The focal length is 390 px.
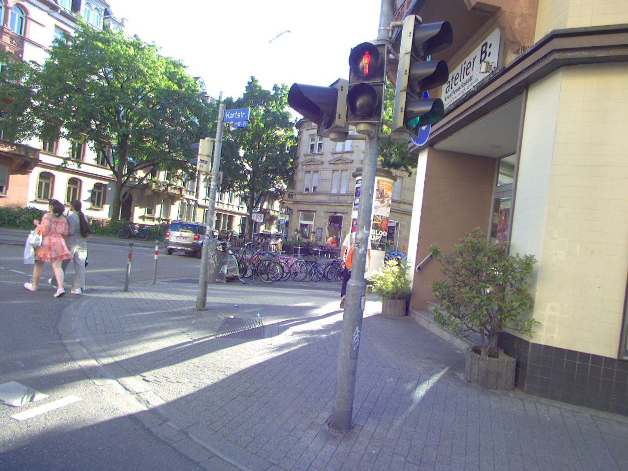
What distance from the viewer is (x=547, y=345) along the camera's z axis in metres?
3.80

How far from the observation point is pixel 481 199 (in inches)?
290

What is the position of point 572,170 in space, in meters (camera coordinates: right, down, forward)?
(2.58, -0.62, 3.84)

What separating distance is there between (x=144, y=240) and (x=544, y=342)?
27.1 m

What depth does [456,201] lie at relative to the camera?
732 cm

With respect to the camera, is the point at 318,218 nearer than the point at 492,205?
No

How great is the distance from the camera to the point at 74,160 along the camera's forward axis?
34.6 meters

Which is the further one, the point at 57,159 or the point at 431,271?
the point at 57,159

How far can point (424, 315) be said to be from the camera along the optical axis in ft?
22.6

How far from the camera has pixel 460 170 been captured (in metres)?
7.34

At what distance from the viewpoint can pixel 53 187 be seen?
33.1m

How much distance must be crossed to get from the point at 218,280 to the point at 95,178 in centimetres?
3584

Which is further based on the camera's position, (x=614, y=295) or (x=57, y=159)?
(x=57, y=159)

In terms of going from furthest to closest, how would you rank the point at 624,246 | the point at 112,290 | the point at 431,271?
the point at 112,290, the point at 431,271, the point at 624,246

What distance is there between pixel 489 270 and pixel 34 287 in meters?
7.68

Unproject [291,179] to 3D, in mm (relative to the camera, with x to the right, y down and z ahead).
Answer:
(-2719, -6325, 45988)

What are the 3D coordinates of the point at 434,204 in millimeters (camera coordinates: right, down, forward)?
(2275, -563, 7312)

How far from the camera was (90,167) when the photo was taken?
36.0m

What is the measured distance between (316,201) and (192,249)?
19539mm

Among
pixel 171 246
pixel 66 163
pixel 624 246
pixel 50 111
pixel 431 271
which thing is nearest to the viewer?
pixel 624 246

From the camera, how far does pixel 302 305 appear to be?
810 centimetres

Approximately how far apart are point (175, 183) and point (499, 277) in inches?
1517

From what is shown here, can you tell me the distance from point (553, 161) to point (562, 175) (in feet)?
0.51
